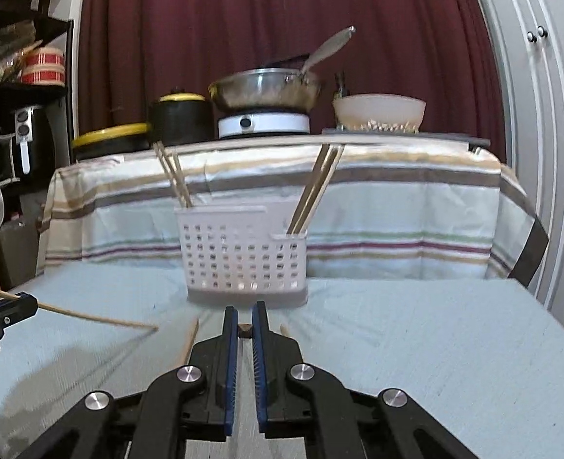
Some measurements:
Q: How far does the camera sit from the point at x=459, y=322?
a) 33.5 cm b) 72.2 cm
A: a)
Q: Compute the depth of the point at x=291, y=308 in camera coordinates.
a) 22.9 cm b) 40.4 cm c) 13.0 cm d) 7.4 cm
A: b)
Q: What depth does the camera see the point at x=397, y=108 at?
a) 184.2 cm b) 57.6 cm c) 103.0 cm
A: b)
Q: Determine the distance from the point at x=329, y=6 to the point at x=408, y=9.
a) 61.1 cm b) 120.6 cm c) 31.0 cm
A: c)
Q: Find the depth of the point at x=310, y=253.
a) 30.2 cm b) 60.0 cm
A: b)
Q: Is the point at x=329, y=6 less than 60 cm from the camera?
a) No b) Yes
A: a)
